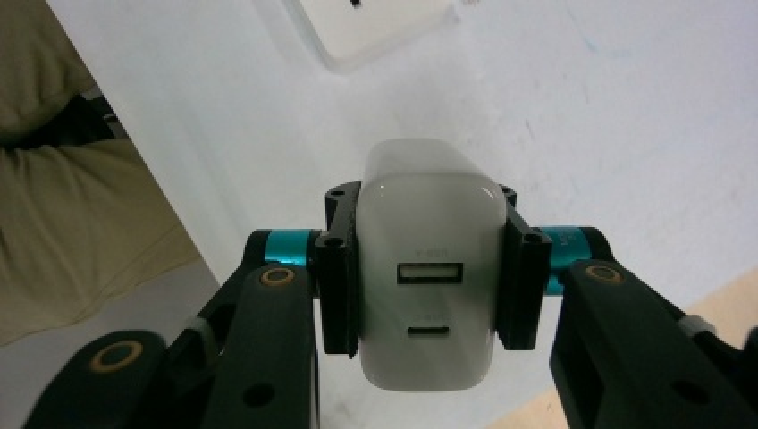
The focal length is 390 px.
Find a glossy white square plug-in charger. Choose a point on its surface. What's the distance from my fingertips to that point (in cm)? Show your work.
Where the fingertips would meet: pixel (409, 236), depth ≈ 11.2 cm
Glossy white square plug-in charger: pixel (429, 210), depth ≈ 8.4 cm
Forward = object depth − fingertip depth = 8.4 − 11.2 = -2.8 cm
Right of the fingertips ≈ 0.2 cm
Down from the fingertips ≈ -0.7 cm
Total distance = √(forward² + right² + down²) = √((-2.8)² + 0.2² + (-0.7)²) = 2.9 cm
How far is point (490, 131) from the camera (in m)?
0.27
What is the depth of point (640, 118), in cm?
28.0
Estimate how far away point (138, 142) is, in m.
0.24
